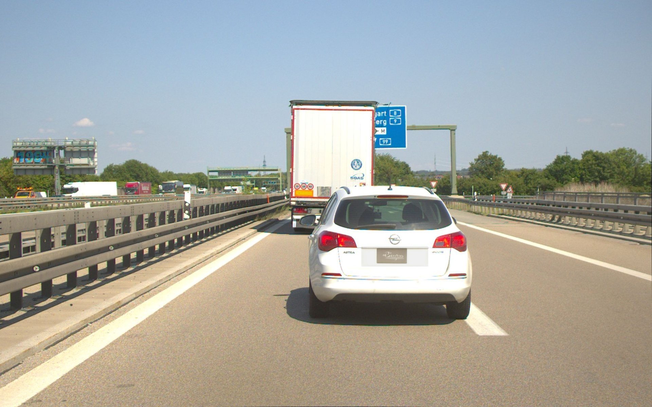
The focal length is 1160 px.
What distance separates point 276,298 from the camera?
15.4 m

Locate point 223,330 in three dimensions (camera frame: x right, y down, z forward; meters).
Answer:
(-1.03, 1.34, 11.97)

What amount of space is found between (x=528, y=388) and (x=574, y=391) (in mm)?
335

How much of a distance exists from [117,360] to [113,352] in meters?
0.46

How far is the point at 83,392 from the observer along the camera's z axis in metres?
8.39

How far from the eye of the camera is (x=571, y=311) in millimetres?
13964

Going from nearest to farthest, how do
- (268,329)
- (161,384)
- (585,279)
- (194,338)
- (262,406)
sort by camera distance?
(262,406) < (161,384) < (194,338) < (268,329) < (585,279)

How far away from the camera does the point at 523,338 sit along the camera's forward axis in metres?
11.6

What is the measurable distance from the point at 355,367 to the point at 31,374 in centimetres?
260

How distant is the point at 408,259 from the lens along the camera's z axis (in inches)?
449

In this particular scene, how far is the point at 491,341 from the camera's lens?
11284 mm

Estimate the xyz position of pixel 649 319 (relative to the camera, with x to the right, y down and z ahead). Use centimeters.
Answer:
(370, 136, 1320)

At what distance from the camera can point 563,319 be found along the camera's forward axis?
13110mm

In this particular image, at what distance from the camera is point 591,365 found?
9.84 meters

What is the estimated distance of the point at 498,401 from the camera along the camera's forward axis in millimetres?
8160

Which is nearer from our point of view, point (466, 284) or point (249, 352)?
point (249, 352)

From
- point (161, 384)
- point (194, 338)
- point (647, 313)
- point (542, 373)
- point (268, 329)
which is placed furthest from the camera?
point (647, 313)

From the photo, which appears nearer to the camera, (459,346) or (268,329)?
(459,346)

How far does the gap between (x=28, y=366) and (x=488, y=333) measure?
474 centimetres

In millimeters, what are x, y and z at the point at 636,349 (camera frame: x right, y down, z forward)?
(2921, 1391, 10861)

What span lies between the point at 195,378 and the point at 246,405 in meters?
1.07

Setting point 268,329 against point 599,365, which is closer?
point 599,365

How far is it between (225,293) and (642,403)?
8531 millimetres
